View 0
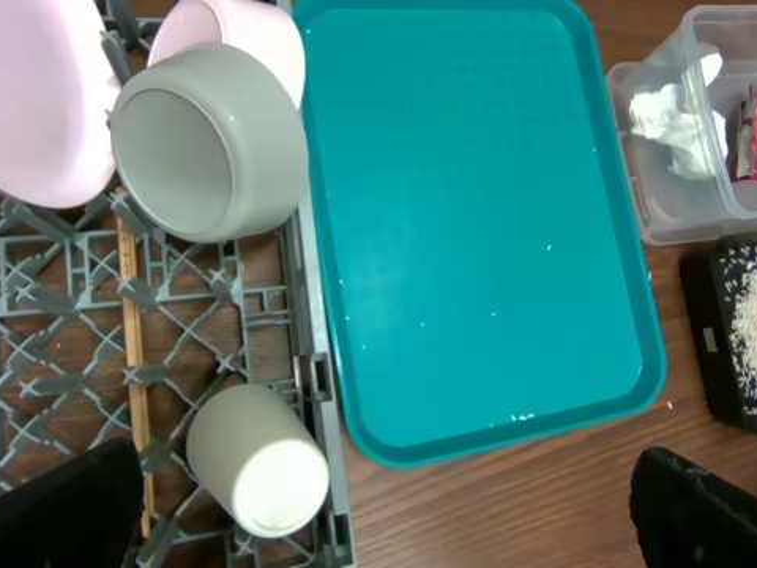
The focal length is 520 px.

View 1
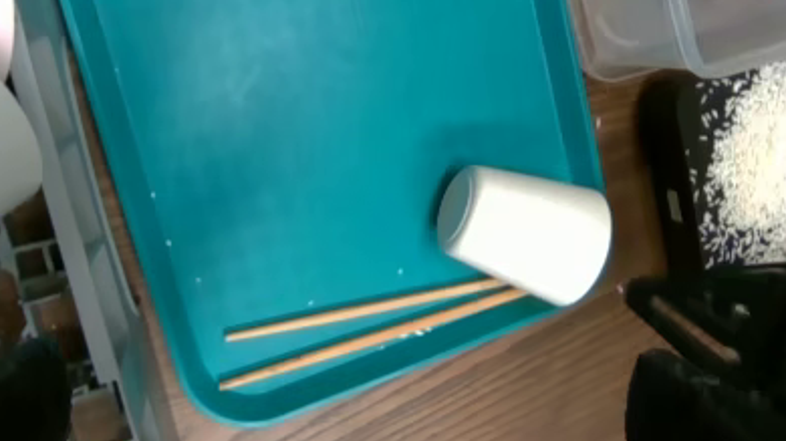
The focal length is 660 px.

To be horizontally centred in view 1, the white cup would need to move left.
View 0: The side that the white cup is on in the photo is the left.
